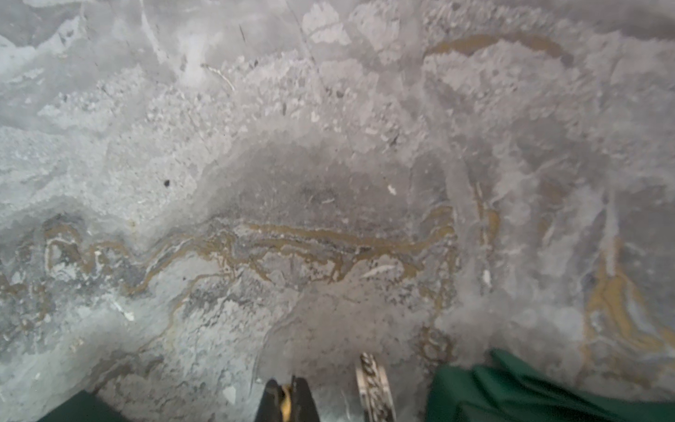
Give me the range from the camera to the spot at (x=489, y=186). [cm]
approx. 10.6 cm
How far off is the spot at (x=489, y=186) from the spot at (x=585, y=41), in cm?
approx. 4.7 cm
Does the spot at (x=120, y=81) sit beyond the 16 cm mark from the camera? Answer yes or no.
no
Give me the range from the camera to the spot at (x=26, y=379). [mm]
approx. 110 mm
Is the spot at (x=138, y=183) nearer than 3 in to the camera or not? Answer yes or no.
no
